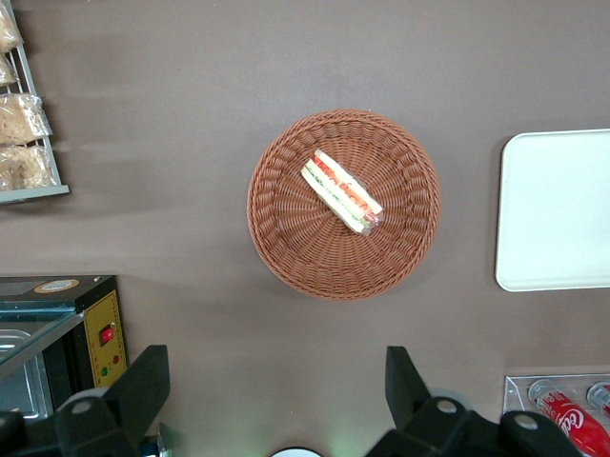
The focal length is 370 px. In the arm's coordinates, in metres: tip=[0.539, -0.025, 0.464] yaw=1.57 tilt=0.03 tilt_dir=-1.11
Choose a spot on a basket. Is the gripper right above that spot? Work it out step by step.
Basket: pixel (286, 257)
Spot straight below the gripper: (305, 216)
Offset right in the picture ≈ -0.031 m
Offset up in the picture ≈ -0.065 m
Picture right, in the arm's axes = (cos(yaw), sin(yaw)) = (cos(1.57), sin(1.57)) = (0.001, 1.000)
Picture up, in the arm's axes = (-sin(yaw), cos(yaw)) = (-1.000, 0.001)
Move = offset right × picture right + offset up × picture up = -0.031 × (0.001, 1.000) + (-0.065) × (-1.000, 0.001) = (0.065, -0.031) m
Target = tip + move = (0.539, -0.025) + (0.065, -0.031) = (0.604, -0.056) m
Distance to move = √(0.065² + (-0.031)²) = 0.072 m
Lined up (within 0.02 m)? 0.072 ≥ 0.02, so no
